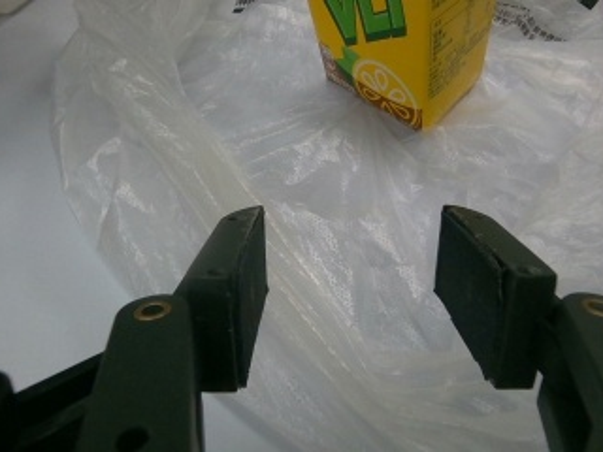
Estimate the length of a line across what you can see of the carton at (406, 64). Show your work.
Actual size: about 7.1 cm
Edge pixels: (325, 64), (483, 64)
Apparent size = 483 - 325 = 158 px
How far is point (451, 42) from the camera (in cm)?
14.5
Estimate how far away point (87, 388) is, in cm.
6.7
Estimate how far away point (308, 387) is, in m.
0.14
